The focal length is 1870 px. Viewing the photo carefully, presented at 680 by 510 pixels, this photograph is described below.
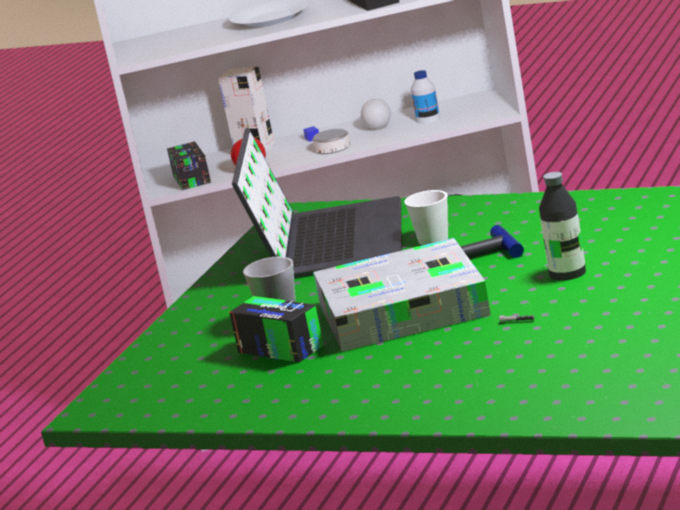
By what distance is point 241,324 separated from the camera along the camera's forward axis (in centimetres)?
305.2

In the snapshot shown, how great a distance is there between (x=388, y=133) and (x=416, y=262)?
1266 millimetres

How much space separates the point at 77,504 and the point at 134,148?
844 mm

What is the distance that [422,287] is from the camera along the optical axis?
3036 mm

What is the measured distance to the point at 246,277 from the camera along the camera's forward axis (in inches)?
123.52

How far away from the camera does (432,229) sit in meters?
3.358

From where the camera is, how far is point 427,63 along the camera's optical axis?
4511 millimetres

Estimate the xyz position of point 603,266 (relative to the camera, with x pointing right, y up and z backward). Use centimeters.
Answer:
(44.2, -1.9, -313.9)

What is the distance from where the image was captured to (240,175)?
3.343 meters

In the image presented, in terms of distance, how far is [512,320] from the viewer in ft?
9.812

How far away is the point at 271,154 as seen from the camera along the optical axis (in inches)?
173.15

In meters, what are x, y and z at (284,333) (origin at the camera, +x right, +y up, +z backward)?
(-0.089, -0.126, -2.997)

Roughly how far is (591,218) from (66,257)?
2.917 metres

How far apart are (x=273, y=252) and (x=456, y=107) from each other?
125.6 centimetres

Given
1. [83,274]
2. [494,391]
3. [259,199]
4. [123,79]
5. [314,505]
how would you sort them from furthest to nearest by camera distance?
[83,274]
[123,79]
[314,505]
[259,199]
[494,391]

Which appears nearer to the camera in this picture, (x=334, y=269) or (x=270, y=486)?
(x=334, y=269)

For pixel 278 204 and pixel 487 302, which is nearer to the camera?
pixel 487 302
